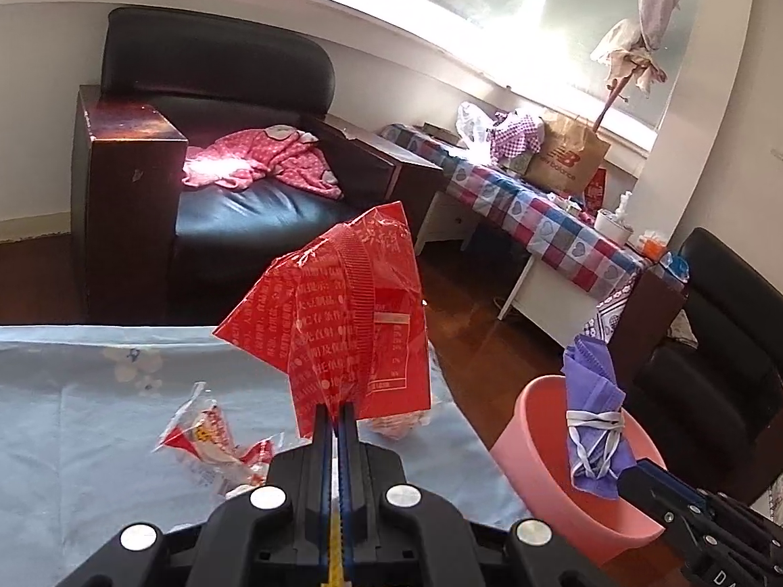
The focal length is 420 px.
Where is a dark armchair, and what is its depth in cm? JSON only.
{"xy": [163, 251], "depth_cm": 78.5}
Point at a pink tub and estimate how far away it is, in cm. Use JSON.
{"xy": [539, 410], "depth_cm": 43.8}
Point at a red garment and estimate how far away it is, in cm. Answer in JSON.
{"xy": [284, 153], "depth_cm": 118.2}
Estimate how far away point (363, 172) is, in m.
1.12
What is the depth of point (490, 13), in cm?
167.9
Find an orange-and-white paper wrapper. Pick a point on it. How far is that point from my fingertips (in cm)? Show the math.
Where the fingertips would meet: pixel (335, 420), depth ≈ 13.1 cm
Orange-and-white paper wrapper: pixel (337, 315), depth ≈ 12.9 cm
Ahead = object depth − fingertip depth = 12.9 − 13.1 = -0.2 cm
Right of the fingertips ≈ 0.1 cm
Down from the fingertips ≈ -3.4 cm
Straight-line distance = √(ahead² + right² + down²) = √((-0.2)² + 0.1² + (-3.4)²) = 3.4 cm
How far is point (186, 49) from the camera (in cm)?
99.8
